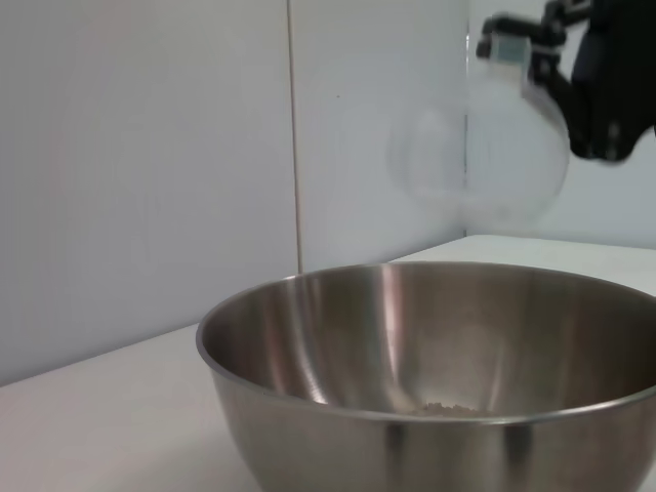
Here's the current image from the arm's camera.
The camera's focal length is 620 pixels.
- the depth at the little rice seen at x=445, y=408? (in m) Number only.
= 0.368
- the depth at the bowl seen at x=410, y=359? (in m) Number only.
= 0.379
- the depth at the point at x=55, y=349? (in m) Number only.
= 0.497
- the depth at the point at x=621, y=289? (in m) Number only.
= 0.313
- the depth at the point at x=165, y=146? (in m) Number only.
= 0.546
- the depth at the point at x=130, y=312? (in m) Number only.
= 0.541
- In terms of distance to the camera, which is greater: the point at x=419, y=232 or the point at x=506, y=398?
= point at x=419, y=232
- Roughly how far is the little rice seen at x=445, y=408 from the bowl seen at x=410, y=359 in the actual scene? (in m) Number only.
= 0.034
